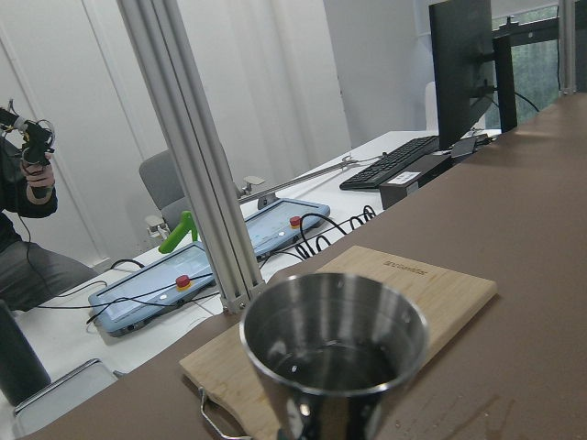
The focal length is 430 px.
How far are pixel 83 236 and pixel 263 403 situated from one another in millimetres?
2182

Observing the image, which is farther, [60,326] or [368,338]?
[60,326]

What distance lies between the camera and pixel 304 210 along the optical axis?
45.38 inches

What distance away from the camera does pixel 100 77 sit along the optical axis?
223.3cm

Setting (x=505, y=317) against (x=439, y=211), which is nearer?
(x=505, y=317)

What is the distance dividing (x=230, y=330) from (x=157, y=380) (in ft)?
0.36

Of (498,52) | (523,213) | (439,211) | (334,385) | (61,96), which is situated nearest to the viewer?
(334,385)

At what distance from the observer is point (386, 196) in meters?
1.07

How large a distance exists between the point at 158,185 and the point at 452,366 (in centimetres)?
187.7

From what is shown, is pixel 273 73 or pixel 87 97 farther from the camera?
pixel 273 73

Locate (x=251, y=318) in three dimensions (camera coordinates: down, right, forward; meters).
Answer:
(0.043, -0.019, 0.192)

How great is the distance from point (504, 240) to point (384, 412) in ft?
1.75

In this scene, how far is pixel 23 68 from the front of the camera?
2023 mm

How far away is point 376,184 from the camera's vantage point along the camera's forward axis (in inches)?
48.23

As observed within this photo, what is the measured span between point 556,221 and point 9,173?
1.49 metres

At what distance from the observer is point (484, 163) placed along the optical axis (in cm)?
93.8

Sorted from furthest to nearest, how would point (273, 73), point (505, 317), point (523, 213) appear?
point (273, 73) > point (523, 213) > point (505, 317)

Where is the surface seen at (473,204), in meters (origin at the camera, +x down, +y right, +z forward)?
(-0.032, 0.322, 0.764)

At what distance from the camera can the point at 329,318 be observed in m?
0.21

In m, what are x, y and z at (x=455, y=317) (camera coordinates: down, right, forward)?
(0.107, 0.181, 0.480)

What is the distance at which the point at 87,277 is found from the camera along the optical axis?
1240 millimetres

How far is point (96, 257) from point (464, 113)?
2.06m

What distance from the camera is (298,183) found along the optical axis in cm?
149.3
